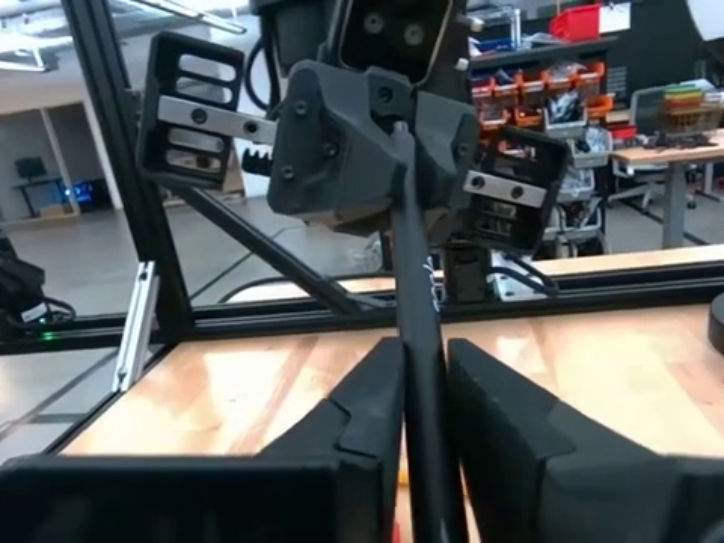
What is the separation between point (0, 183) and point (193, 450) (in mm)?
5414

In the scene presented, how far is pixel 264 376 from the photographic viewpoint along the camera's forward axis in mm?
493

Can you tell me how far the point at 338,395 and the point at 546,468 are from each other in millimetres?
32

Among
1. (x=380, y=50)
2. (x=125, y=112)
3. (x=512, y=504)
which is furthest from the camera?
(x=125, y=112)

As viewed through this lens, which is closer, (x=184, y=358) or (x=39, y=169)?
(x=184, y=358)

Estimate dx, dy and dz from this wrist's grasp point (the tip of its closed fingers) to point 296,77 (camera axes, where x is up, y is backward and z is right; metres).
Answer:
(0.092, -0.076, -0.038)

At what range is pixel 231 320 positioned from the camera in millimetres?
600

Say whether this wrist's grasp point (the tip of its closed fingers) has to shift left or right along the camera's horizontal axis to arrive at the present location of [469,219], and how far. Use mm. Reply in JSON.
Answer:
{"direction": "right", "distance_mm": 39}

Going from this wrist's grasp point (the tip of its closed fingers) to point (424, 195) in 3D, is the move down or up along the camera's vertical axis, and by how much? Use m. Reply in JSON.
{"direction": "up", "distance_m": 0.041}

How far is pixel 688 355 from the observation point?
40.7 cm

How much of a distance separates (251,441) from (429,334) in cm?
32.8

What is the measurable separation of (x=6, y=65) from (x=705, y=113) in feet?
17.664

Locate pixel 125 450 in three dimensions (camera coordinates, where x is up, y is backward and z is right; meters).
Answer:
(-0.148, -0.408, -0.196)

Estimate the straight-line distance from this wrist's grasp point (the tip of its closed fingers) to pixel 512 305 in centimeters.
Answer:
44.2

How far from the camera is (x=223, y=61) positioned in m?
0.204

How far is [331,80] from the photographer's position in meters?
0.184

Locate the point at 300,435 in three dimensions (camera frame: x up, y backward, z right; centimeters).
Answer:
(-2.1, -6.4, -0.8)

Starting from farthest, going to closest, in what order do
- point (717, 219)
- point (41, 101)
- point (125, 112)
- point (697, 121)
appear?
point (41, 101), point (717, 219), point (697, 121), point (125, 112)

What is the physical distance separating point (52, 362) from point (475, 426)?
3167 millimetres

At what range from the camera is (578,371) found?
0.409 meters

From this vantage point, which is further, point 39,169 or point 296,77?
point 39,169

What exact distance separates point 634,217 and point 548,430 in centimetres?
375.8

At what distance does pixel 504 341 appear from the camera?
0.482 meters

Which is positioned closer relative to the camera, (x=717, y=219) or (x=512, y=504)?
(x=512, y=504)

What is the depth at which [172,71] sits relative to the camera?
20.1 cm

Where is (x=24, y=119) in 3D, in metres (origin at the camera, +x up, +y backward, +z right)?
(1.395, -4.554, -3.098)

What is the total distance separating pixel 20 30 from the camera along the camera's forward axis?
4.450m
